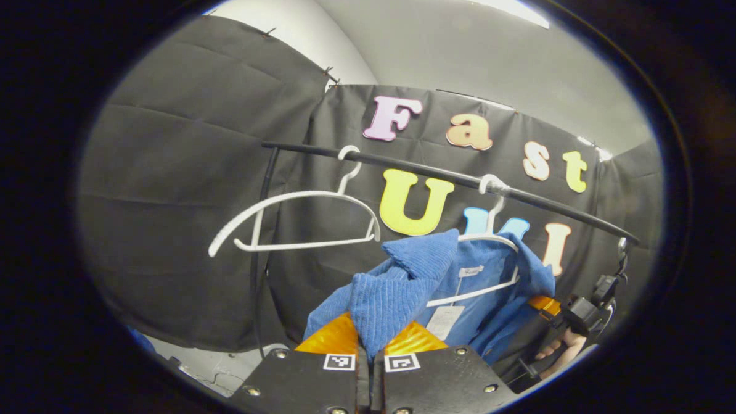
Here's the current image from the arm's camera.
<question>From this vantage point, how far off is the point at (443,216), in millimeters? Reply in plain English.</question>
<answer>The point at (443,216) lies at roughly 944 mm from the camera.</answer>
<question>How far away from the viewer does the point at (394,322) sit, in millimeters? Reply in plain English.</question>
<answer>Looking through the camera, the point at (394,322) is about 94 mm away.</answer>
<question>what depth is the point at (297,289) at
Measure in millimeters. Reply in plain English.</question>
<answer>From where the picture was taken, the point at (297,289) is about 1021 mm away.</answer>
<question>How far is the point at (401,154) from where the picture was taken, in millimeters? Reply in plain English.</question>
<answer>From where the picture was taken, the point at (401,154) is about 990 mm away.</answer>
<question>Give the 3D distance separating the point at (401,154) and the point at (521,146). Measure in millimeters. Reply in plain English.</question>
<answer>The actual distance between the point at (401,154) and the point at (521,146) is close to 706 mm.</answer>
<question>please estimate depth for the point at (277,173)
Measure in millimeters. Reply in plain English.</question>
<answer>From the look of it, the point at (277,173) is 1002 mm from the camera.</answer>
<question>Could you estimate how far the point at (441,110) is from the camera, in millimeters? Reply in plain English.</question>
<answer>The z-distance from the camera to the point at (441,110) is 948 mm.</answer>
